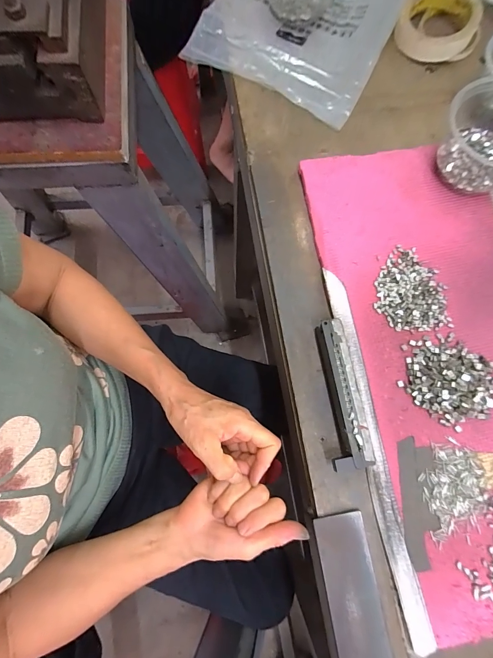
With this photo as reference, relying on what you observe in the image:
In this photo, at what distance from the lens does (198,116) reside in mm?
1292

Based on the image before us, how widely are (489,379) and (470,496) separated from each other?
0.12m

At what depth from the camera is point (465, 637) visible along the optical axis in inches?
10.38

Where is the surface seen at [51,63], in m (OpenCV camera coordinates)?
(-0.229, -0.307, 0.392)

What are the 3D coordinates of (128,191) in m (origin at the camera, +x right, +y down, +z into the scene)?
(-0.200, -0.227, 0.545)

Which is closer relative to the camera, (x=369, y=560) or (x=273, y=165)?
(x=369, y=560)

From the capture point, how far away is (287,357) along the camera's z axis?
0.34 meters

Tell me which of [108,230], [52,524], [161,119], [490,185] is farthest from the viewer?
[108,230]

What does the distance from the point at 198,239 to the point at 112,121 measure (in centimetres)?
66.7

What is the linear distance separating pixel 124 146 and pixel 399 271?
406mm

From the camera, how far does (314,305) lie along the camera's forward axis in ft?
1.19

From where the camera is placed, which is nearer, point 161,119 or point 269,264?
point 269,264

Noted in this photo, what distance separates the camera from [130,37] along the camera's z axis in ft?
1.79

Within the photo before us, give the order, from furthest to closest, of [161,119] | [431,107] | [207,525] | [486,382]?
[161,119] > [431,107] > [486,382] > [207,525]

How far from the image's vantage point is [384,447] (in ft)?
1.03

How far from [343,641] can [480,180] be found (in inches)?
19.78

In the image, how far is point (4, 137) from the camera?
448mm

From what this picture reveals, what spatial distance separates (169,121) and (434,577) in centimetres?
89.0

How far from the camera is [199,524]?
0.29m

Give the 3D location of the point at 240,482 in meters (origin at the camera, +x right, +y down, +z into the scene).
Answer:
(-0.006, 0.152, 0.291)

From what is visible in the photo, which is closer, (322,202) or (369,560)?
(369,560)

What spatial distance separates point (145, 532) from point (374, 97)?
59.1 centimetres

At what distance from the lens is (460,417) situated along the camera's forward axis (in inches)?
12.51
